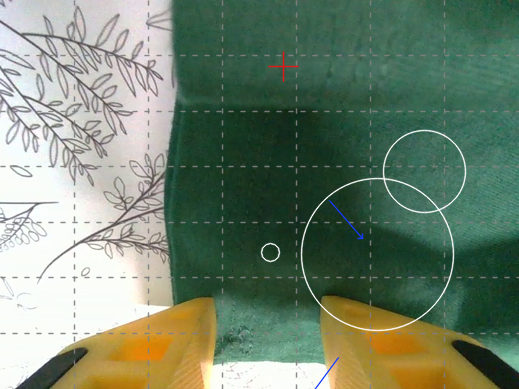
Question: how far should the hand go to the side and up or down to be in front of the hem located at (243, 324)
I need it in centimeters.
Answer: 0.8 centimetres to the left / 0.9 centimetres down

